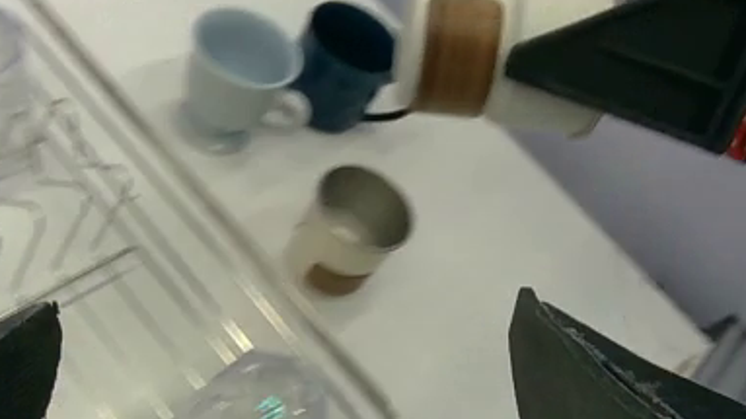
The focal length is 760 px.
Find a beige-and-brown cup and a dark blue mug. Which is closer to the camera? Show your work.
Beige-and-brown cup: at (359, 221), depth ≈ 60.1 cm
Dark blue mug: at (345, 45), depth ≈ 69.7 cm
Depths: 60.1 < 69.7
Closer to the camera: beige-and-brown cup
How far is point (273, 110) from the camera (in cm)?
60.7
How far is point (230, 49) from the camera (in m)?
0.62
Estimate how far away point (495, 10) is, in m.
0.30
